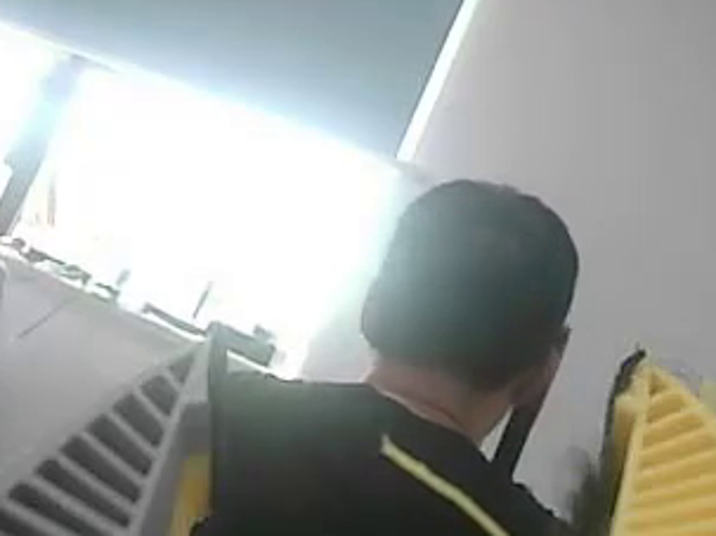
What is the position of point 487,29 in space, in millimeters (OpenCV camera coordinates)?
(218, -399, 1776)

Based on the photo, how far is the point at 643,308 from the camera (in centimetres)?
166.4

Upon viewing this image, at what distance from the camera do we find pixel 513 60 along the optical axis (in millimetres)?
1760

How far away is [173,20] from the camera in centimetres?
189.8

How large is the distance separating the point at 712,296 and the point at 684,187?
171 millimetres

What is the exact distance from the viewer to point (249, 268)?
1.949m

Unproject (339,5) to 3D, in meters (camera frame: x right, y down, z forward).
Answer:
(-0.033, -0.456, 1.837)

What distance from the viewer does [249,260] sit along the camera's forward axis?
195.1 cm

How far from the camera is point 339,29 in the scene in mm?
1832

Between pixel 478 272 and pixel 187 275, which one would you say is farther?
pixel 187 275

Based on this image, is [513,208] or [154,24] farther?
[154,24]

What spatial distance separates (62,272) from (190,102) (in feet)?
1.370

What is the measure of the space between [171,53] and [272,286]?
0.457 metres

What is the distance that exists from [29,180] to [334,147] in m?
0.656

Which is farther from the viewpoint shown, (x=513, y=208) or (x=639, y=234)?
(x=639, y=234)

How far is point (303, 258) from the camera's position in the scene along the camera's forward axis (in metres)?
1.923

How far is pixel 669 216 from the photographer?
1.673 meters

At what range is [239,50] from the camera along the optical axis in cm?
186.4

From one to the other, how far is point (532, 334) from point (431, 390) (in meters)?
0.101

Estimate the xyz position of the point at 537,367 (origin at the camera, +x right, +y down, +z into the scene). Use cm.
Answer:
(15.9, 8.7, 96.9)

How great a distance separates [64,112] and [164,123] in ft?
0.690
